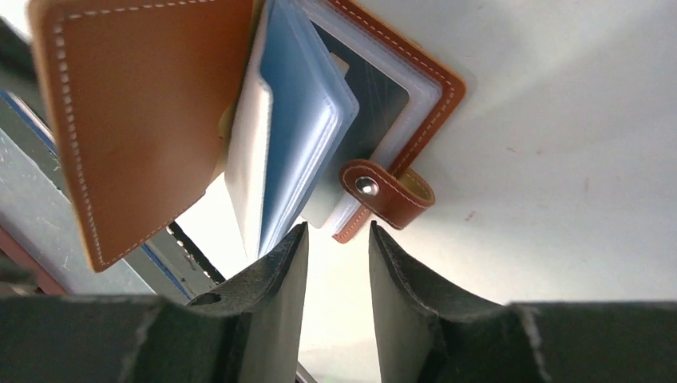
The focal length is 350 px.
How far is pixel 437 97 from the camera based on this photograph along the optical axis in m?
0.112

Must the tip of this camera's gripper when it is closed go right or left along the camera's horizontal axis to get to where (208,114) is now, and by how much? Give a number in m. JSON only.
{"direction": "left", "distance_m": 0.045}

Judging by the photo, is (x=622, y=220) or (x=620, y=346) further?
(x=622, y=220)

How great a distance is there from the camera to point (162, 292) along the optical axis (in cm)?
34.8

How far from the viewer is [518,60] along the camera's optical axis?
0.104 meters

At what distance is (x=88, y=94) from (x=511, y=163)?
0.127 metres

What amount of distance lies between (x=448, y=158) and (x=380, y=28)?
0.053m

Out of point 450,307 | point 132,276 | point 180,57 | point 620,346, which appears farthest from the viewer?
point 132,276

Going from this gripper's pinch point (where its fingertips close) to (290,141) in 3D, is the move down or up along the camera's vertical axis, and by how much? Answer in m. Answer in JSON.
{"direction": "up", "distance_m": 0.031}

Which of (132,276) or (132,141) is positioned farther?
(132,276)

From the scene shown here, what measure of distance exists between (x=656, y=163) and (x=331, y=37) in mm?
104

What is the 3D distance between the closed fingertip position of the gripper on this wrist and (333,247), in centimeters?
4.4

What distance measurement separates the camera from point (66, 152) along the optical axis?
85 millimetres

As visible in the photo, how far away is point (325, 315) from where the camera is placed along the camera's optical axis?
0.234 meters

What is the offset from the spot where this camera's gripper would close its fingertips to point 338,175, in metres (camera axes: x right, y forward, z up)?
(0.000, -0.007, 0.024)

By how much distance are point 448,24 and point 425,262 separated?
10.4cm

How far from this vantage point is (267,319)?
6.5 cm

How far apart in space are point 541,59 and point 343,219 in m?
0.102

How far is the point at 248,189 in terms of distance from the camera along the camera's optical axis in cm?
12.3

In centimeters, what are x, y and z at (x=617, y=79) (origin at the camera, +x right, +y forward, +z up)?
(7.7, 9.5, 3.1)

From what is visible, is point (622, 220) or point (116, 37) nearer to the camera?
point (116, 37)

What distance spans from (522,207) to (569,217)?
0.60 inches

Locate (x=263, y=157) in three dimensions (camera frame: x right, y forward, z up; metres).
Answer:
(-0.025, 0.110, 0.011)

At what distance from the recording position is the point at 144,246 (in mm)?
312

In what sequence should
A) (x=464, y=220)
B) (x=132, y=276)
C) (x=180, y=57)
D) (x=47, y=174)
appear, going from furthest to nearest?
(x=132, y=276)
(x=47, y=174)
(x=464, y=220)
(x=180, y=57)

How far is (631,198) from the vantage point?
10.9cm

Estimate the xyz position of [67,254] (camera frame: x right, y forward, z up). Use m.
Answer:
(-0.363, 0.451, -0.084)
